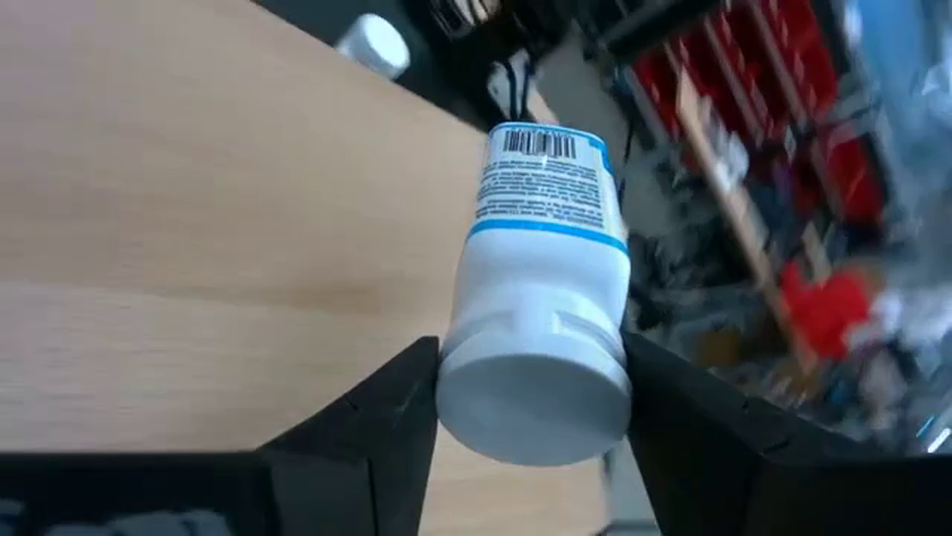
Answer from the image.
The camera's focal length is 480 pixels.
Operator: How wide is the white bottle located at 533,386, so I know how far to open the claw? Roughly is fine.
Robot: 4 cm.
